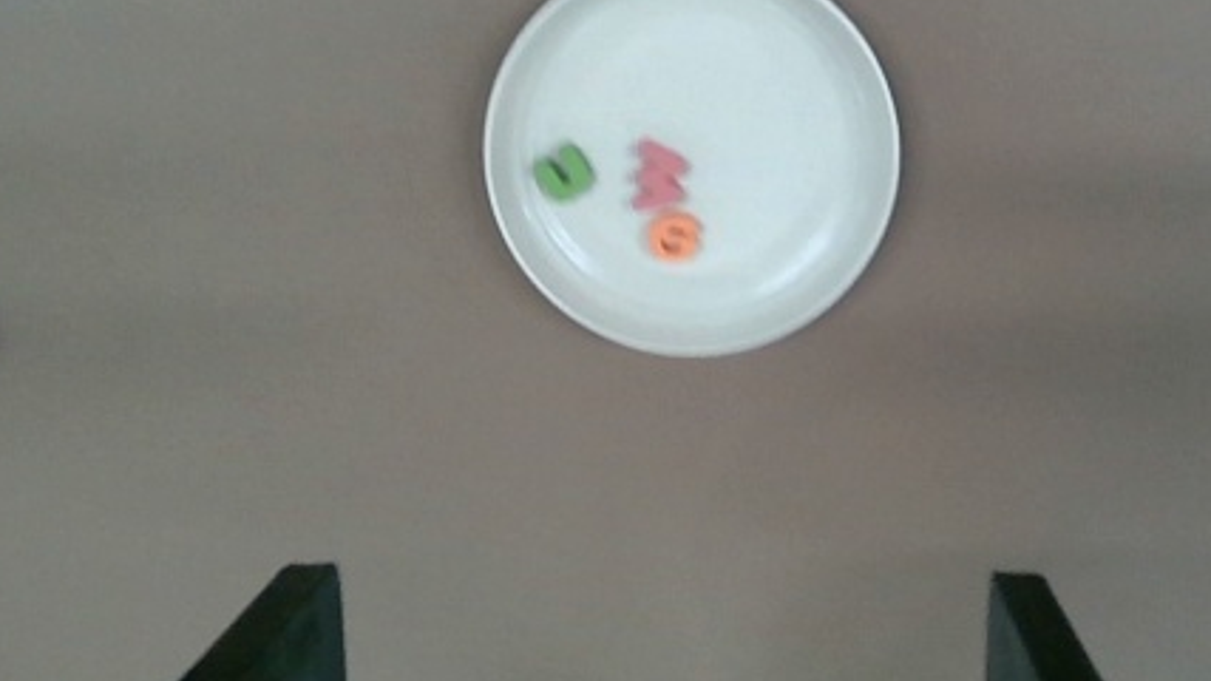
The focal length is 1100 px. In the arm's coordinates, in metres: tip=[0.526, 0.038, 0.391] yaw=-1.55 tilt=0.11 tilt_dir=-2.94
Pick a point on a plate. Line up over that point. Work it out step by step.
Plate: at (693, 120)
Spot straight below the gripper: (700, 139)
Gap right in the image ≈ -0.004 m
Gap up in the image ≈ 0.009 m
Image right, in the arm's axes = (cos(yaw), sin(yaw)) = (cos(-1.55), sin(-1.55)) = (0.021, -1.000)
Image up, in the arm's axes = (-sin(yaw), cos(yaw)) = (1.000, 0.021)
Move = gap right * image right + gap up * image up = -0.004 * (0.021, -1.000) + 0.009 * (1.000, 0.021) = (0.009, 0.004) m
New position = tip + move = (0.526, 0.038) + (0.009, 0.004) = (0.535, 0.042) m
Length of the move = sqrt(0.009^2 + 0.004^2) = 0.010 m
Lined up before the move (within 0.02 m)? 0.010 < 0.02, so yes
